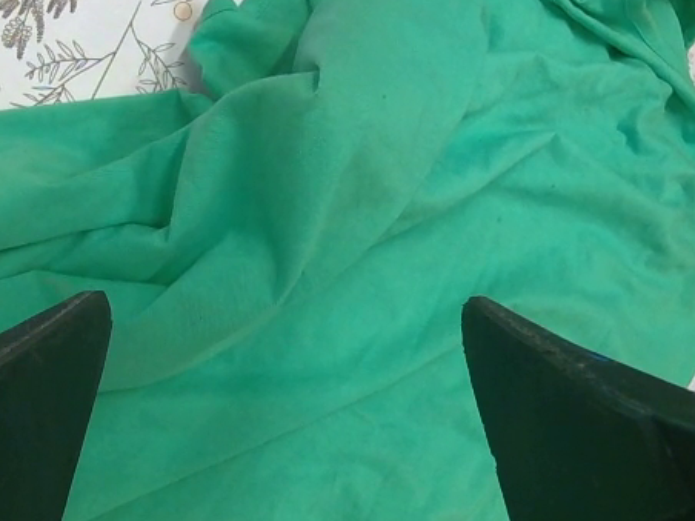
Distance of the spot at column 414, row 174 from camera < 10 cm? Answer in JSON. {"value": false}
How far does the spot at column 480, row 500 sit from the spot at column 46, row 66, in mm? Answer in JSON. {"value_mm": 292}
